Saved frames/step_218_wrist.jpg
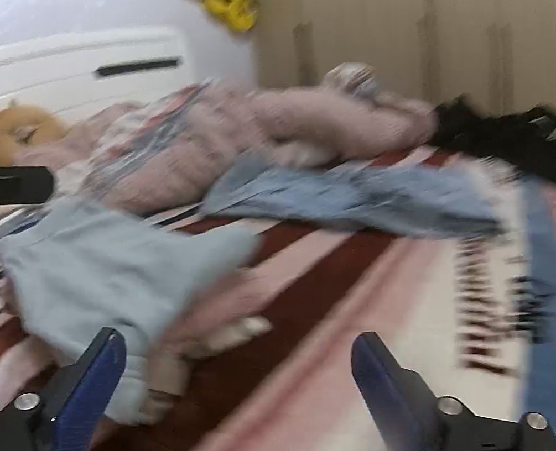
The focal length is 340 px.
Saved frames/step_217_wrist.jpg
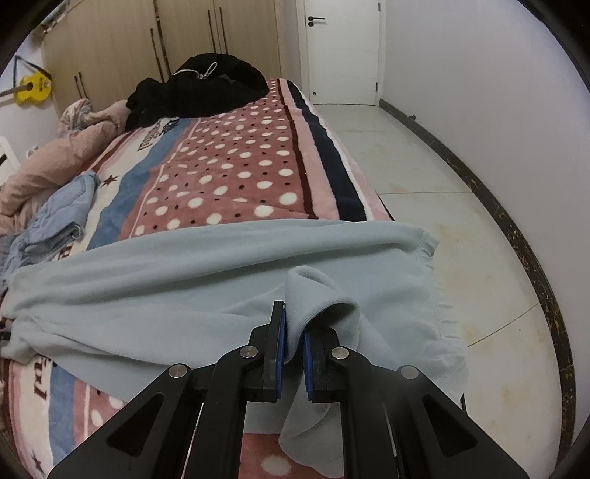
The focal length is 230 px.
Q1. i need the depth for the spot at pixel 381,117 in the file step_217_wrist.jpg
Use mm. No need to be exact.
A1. Around 1820 millimeters.

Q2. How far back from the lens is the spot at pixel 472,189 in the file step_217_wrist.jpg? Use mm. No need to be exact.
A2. Estimated at 1086 millimeters.

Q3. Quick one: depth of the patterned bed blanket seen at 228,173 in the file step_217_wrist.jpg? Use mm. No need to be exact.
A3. Looks like 322 millimeters.

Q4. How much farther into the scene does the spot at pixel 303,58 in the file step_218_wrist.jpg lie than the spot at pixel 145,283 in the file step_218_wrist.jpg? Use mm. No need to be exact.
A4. Just about 1904 millimeters.

